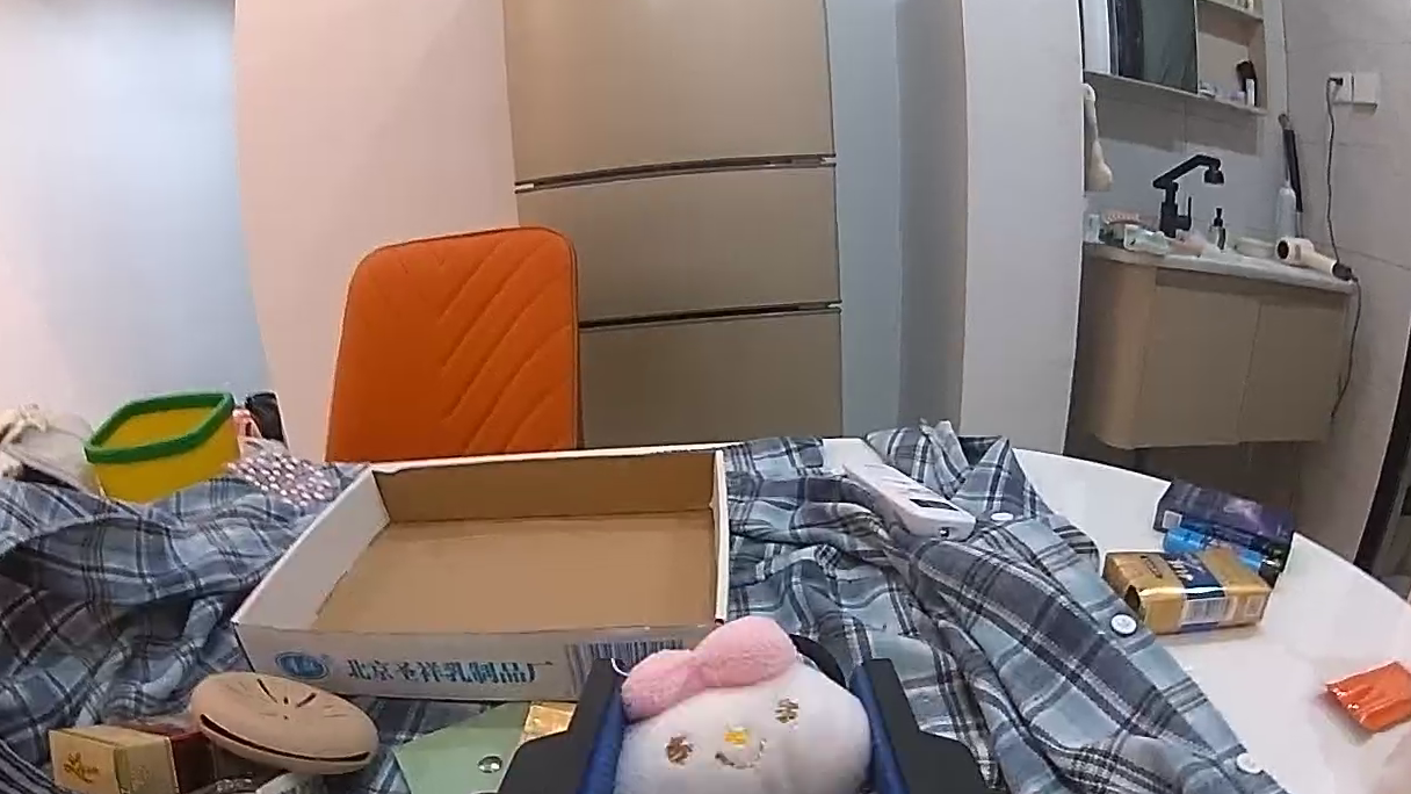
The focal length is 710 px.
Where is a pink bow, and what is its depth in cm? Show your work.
Location: (745, 651)
Endpoints: (623, 693), (788, 637)
Apparent size = √((788 − 623)² + (693 − 637)²) = 174 px
True size ≈ 2.7 cm
Depth = focal length × true size ÷ apparent size = 710 × 2.7 ÷ 174 = 11.0 cm
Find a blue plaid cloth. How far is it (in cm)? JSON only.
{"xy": [997, 620], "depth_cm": 30.6}
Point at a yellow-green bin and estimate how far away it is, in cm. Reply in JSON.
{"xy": [152, 447], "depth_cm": 40.8}
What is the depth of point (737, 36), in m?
0.959
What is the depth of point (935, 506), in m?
0.380
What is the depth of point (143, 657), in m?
0.296
